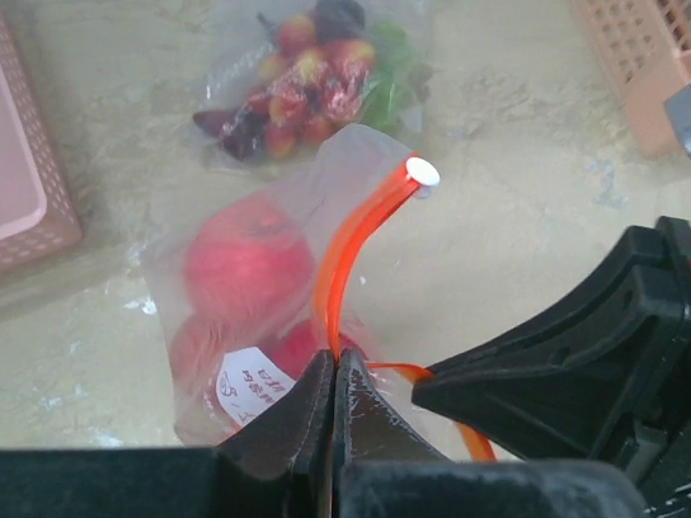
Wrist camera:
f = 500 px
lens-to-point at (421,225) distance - 48.2 centimeters
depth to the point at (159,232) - 47.2 centimeters
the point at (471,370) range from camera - 20.7 centimeters
